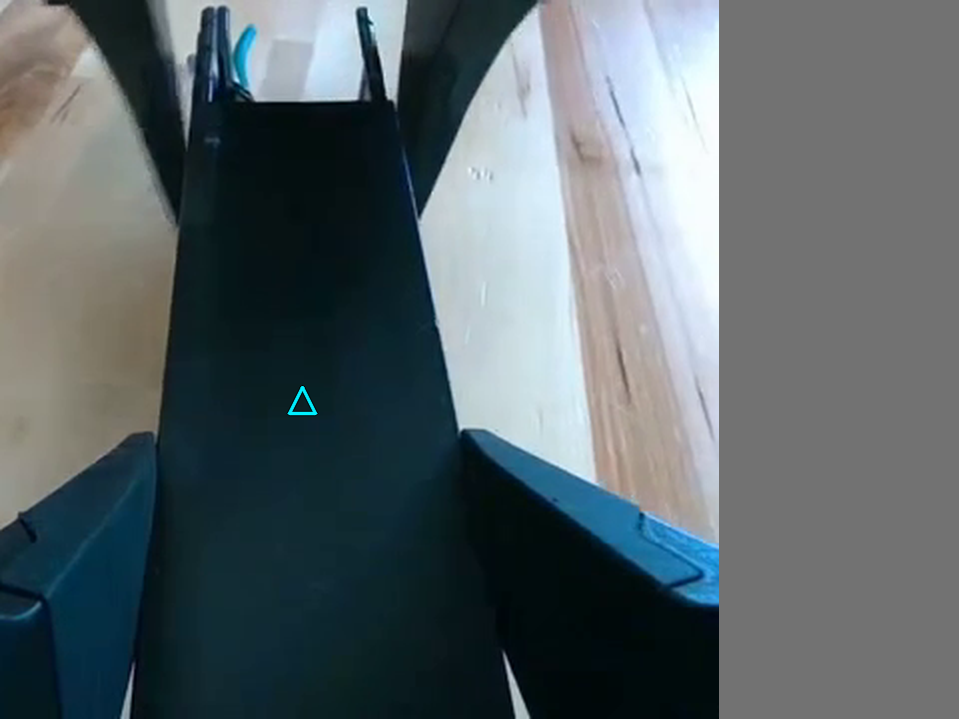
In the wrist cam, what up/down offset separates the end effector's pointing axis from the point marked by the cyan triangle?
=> Up by 0.5 in.
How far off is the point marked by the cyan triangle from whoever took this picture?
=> Roughly 4.0 in.
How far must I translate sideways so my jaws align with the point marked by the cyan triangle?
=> Left by 0.2 in.
